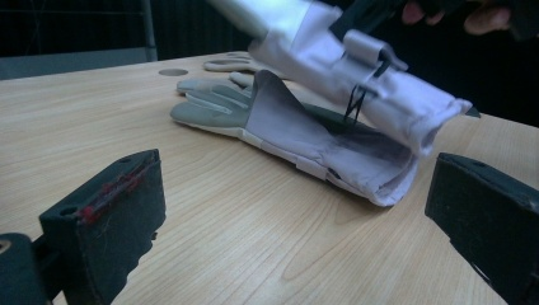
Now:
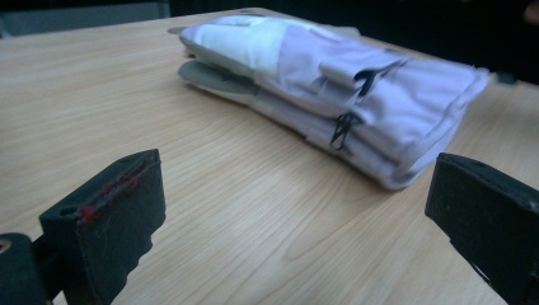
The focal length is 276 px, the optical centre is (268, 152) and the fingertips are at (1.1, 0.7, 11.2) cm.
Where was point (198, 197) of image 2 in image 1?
[195, 224]
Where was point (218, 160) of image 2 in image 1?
[212, 189]
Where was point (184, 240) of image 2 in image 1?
[183, 265]
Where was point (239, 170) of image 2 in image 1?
[233, 198]
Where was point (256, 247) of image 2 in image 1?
[253, 269]
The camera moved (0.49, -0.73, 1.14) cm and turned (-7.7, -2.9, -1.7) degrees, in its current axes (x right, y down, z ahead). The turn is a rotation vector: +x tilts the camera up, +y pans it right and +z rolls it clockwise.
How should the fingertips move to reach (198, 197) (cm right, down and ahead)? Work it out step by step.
In image 1: (195, 224)
Lens distortion: small
Corrected for the turn = (195, 224) rotated by (7.7, 2.9, 1.7) degrees = (210, 183)
Shift in y = 183 - 197 = -14 px
Pixels from centre = 183 - 152 = 31 px
Depth = (focal length × move down - pixels from centre × move ahead) / shift = (276 × (-0.73) - 31 × 1.14) / (-14) = (-201.48 - 35.34) / (-14) = -236.82 / (-14) = 16.9 cm
Right of the camera = (x - centre x) × depth / focal length = (198 - 268) × 16.9 / 276 = -4.3 cm
Down from the camera = (y - centre y) × depth / focal length = (197 - 152) × 16.9 / 276 = 2.8 cm
From the fingertips = (right, down, depth) - fingertips = (-4.3, 2.8, 16.9) - (1.1, 0.7, 11.2) = (-5.4, 2.1, 5.7) cm
If I closed now, would that point be between the fingertips? no
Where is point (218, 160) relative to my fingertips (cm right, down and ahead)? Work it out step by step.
In image 1: (212, 189)
Lens distortion: small
Corrected for the turn = (212, 189) rotated by (7.7, 2.9, 1.7) degrees = (226, 150)
Shift in y = 150 - 160 = -10 px
Pixels from centre = 150 - 152 = -2 px
Depth = (focal length × move down - pixels from centre × move ahead) / shift = (276 × (-0.73) - (-2) × 1.14) / (-10) = (-201.48 - (-2.28)) / (-10) = -199.2 / (-10) = 19.9 cm
Right of the camera = (x - centre x) × depth / focal length = (218 - 268) × 19.9 / 276 = -3.6 cm
Down from the camera = (y - centre y) × depth / focal length = (160 - 152) × 19.9 / 276 = 0.6 cm
From the fingertips = (right, down, depth) - fingertips = (-3.6, 0.6, 19.9) - (1.1, 0.7, 11.2) = (-4.7, -0.1, 8.7) cm
If I closed now, would that point be between the fingertips? no
